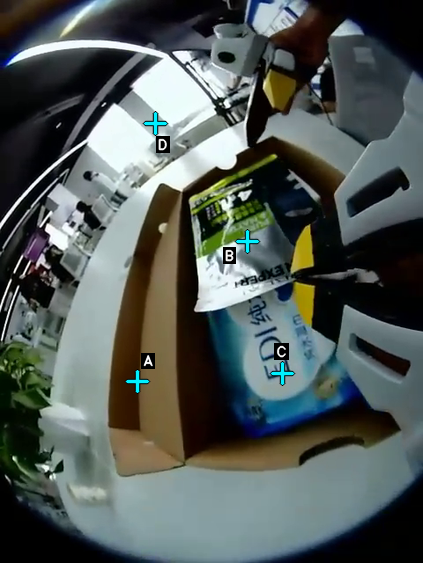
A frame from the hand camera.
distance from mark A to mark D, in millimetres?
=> 5458 mm
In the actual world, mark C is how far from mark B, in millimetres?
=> 102 mm
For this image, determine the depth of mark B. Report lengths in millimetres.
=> 145 mm
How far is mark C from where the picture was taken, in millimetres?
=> 107 mm
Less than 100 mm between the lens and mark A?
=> no
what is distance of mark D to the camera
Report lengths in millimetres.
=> 3533 mm
